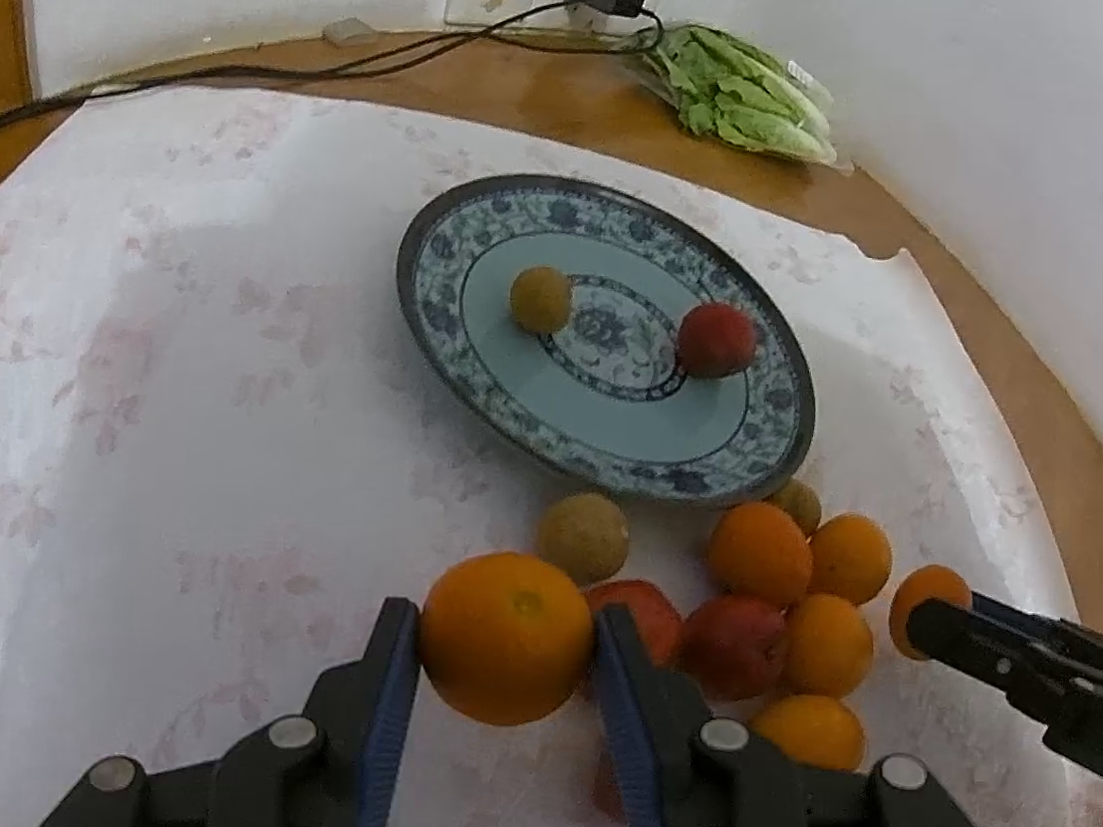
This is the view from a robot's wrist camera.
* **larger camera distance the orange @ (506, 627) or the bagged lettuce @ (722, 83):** the bagged lettuce
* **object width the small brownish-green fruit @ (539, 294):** 2cm
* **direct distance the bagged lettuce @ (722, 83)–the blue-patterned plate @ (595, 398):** 39cm
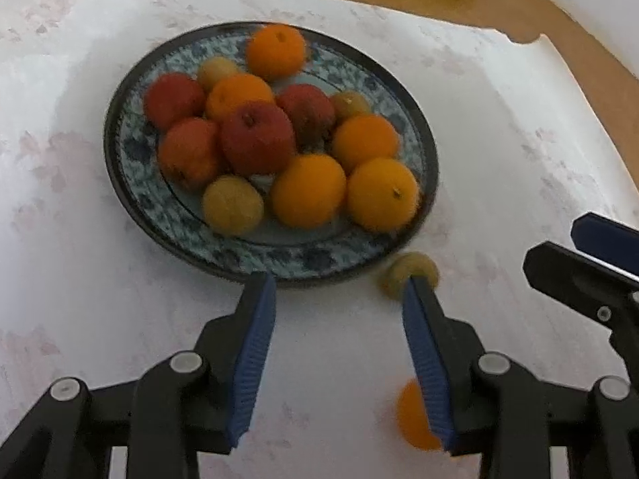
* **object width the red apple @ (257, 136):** 3cm
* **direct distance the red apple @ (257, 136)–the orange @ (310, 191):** 3cm
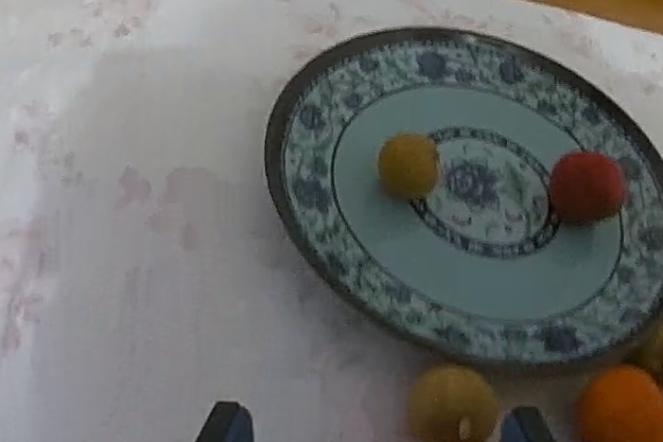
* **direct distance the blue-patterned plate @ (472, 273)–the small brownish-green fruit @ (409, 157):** 5cm
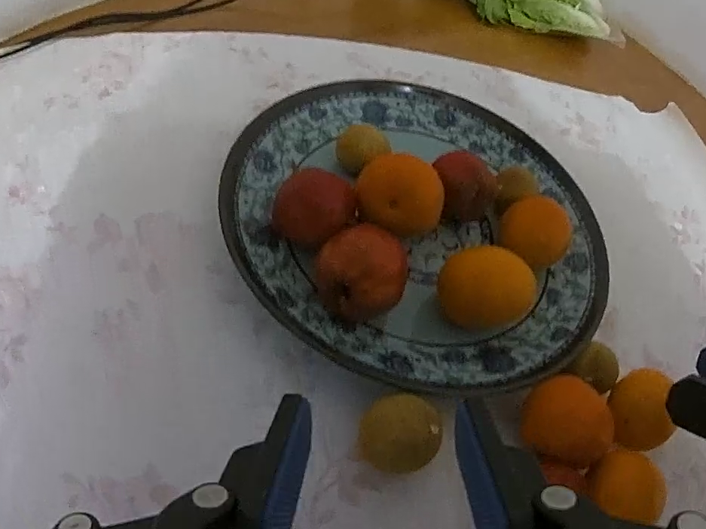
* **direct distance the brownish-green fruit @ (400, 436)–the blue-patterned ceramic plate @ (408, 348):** 4cm
